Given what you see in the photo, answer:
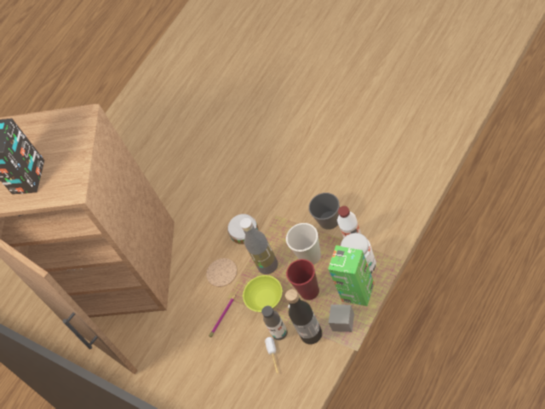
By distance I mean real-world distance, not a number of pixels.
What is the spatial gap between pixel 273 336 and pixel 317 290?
168mm

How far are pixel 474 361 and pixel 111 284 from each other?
4.520 ft

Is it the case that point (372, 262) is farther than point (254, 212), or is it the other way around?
point (254, 212)

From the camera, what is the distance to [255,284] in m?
2.74

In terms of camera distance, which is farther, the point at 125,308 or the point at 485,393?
the point at 485,393

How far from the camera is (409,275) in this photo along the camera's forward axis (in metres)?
3.66

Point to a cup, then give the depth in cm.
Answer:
(304, 242), 276.2 cm

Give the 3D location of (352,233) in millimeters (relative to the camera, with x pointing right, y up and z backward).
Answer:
(216, -76, -2689)

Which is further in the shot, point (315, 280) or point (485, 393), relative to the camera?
point (485, 393)

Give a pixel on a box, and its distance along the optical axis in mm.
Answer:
[18,159], 2295 mm

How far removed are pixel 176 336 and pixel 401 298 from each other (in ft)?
3.73

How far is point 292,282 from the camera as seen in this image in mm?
2607

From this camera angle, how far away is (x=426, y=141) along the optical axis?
2872 millimetres

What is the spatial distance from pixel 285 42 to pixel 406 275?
3.296 feet

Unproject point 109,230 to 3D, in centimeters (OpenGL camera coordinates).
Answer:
(-39.7, -6.3, -244.7)

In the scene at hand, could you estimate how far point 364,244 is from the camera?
2610 mm

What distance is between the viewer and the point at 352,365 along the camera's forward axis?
3526 mm

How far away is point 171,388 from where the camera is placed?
2660 millimetres

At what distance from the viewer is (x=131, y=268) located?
258.7 centimetres
